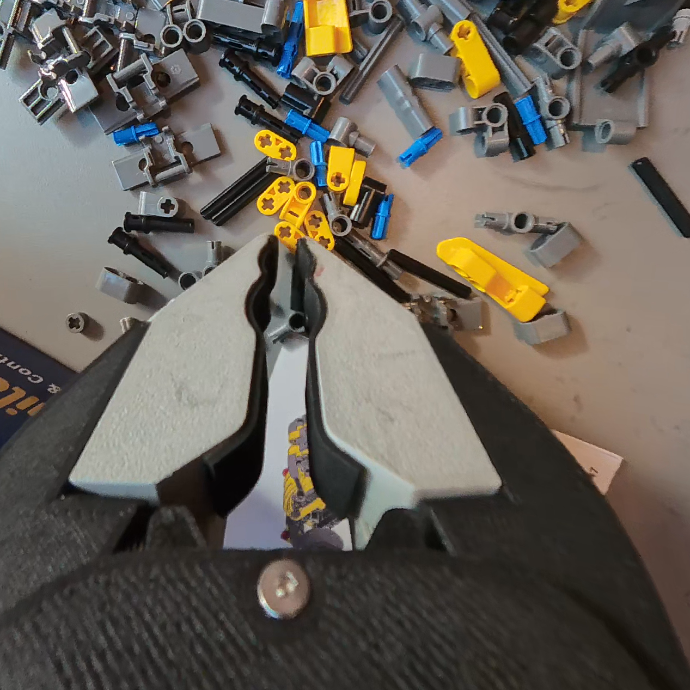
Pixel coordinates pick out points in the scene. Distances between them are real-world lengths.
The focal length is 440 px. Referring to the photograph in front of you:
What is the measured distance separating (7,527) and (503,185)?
16.0 cm

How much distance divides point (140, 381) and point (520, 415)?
67 millimetres

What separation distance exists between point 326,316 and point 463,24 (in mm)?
111

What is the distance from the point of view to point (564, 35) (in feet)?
0.469

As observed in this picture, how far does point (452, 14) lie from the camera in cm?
13.3

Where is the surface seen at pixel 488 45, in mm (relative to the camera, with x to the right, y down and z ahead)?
(47, -99, 139)

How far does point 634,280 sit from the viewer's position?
165 millimetres

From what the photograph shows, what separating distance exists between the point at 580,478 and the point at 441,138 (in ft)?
0.386

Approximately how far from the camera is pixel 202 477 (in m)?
0.068

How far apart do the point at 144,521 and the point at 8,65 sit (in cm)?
16.9

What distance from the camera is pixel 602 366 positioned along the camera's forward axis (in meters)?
0.171

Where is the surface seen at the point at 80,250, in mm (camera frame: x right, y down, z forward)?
(-98, -35, 147)

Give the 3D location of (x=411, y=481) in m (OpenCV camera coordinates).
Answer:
(0.009, 0.019, 0.070)

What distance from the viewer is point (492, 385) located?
8.7cm

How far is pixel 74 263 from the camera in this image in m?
0.148

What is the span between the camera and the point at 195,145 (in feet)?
0.456

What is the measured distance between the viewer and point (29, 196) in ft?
0.463

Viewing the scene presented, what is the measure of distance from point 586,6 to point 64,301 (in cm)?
20.8
